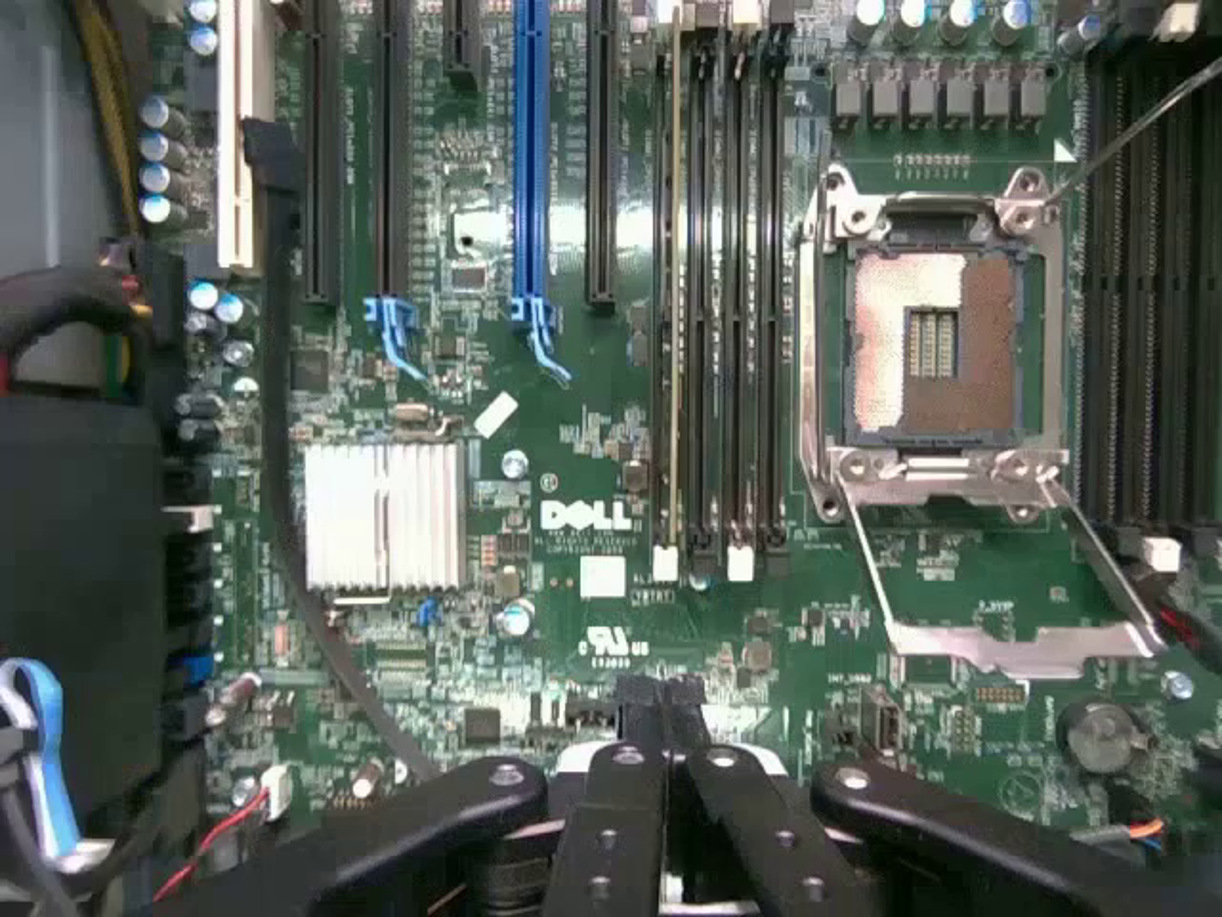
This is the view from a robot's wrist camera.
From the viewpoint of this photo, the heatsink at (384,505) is 0.212m away.
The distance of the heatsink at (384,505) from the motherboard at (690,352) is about 0.096m.
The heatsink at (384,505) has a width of 0.044m.
